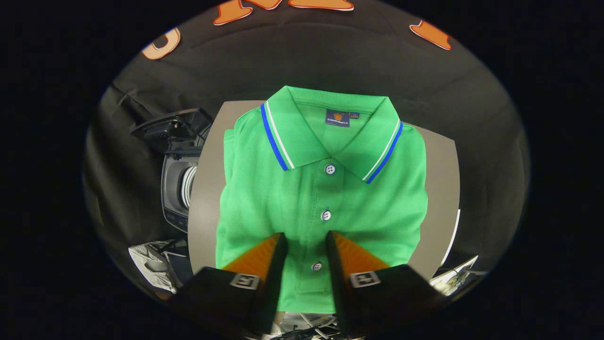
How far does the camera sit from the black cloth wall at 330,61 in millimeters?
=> 377 millimetres
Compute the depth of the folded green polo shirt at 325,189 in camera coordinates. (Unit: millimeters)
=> 143 millimetres
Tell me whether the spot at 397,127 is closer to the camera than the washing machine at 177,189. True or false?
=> true
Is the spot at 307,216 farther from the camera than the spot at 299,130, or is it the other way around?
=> the spot at 299,130
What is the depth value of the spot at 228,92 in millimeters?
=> 566 millimetres
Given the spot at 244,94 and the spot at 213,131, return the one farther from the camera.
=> the spot at 244,94
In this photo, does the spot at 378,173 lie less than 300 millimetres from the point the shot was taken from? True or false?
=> true
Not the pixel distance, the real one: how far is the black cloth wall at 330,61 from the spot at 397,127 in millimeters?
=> 434 millimetres
